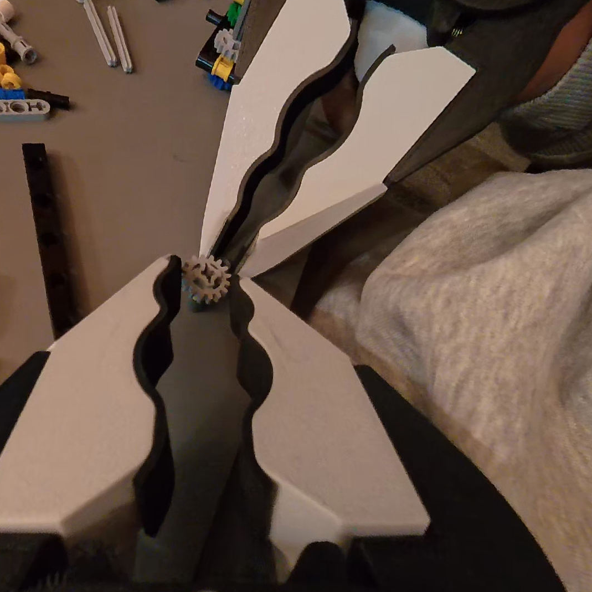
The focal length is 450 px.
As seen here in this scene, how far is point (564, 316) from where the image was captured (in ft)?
0.406

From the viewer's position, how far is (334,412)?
8.4cm

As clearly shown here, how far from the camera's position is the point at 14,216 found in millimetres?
145

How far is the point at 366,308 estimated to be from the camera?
0.135 m

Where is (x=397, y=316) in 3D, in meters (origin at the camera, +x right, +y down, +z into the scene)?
(0.025, 0.006, 0.123)

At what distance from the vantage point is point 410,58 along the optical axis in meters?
0.151

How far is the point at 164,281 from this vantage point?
0.119m

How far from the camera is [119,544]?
0.065 metres

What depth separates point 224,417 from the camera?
15.0 cm

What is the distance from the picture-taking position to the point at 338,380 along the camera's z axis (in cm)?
9.2
